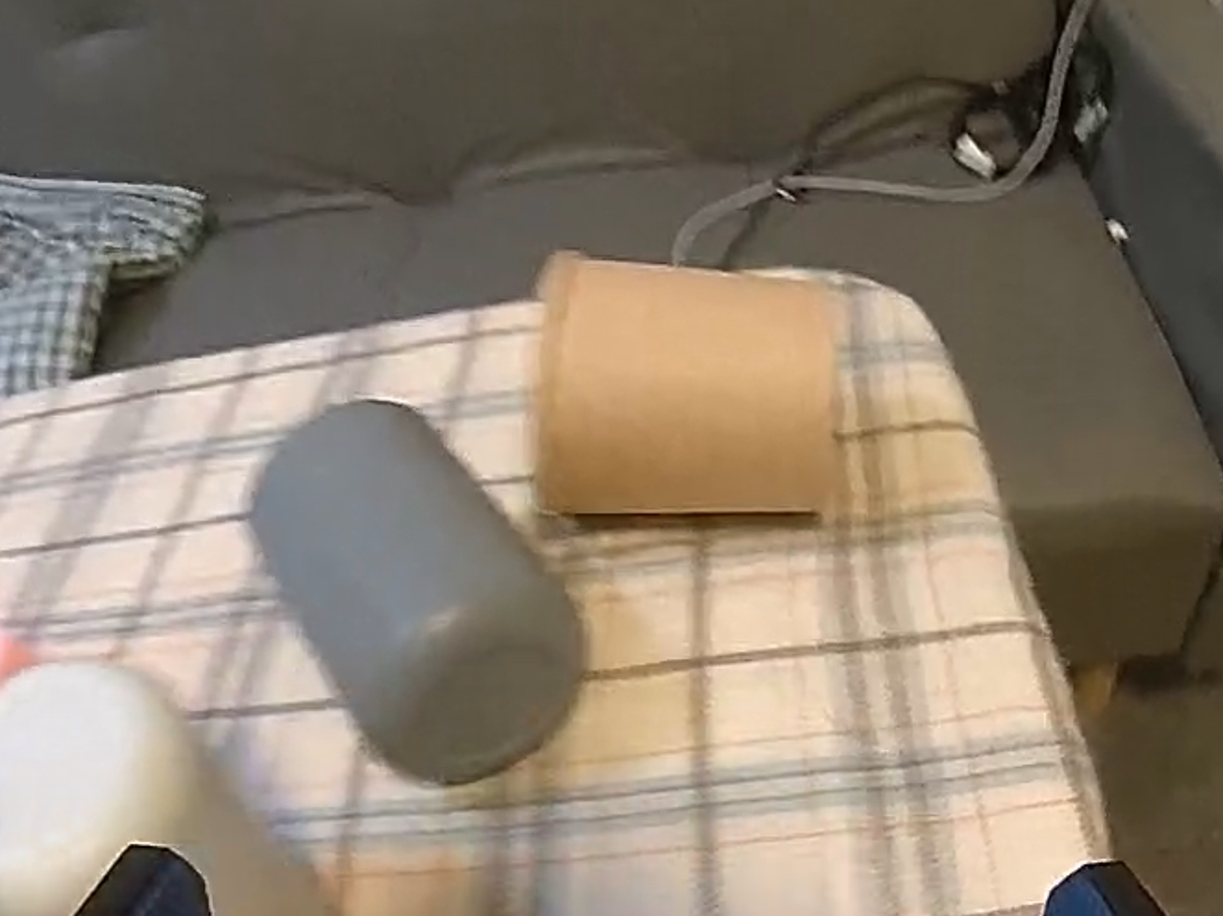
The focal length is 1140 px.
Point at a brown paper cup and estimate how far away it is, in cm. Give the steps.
Pixel: (686, 388)
Edges: (536, 385), (835, 385)
Size in the image = 835 - 536 = 299 px
Actual size ≈ 8.7 cm
Depth = focal length * actual size / size in the image = 1140 * 8.7 / 299 = 33.2 cm
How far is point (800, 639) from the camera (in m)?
0.338
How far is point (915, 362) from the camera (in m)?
0.420
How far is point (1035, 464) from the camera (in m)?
0.670
